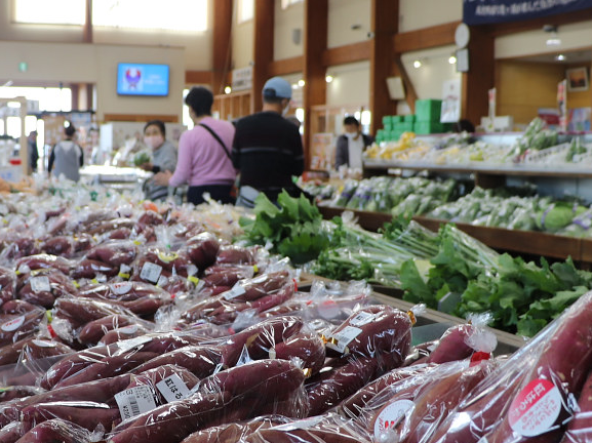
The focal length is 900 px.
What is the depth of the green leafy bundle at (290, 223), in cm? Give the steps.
Endpoints: (243, 230), (326, 230)
Physical size: about 32.2 cm
Size in the image = 326 - 243 = 83 px
Depth = focal length * physical size / size in the image = 900 * 32.2 / 83 = 349.2 cm
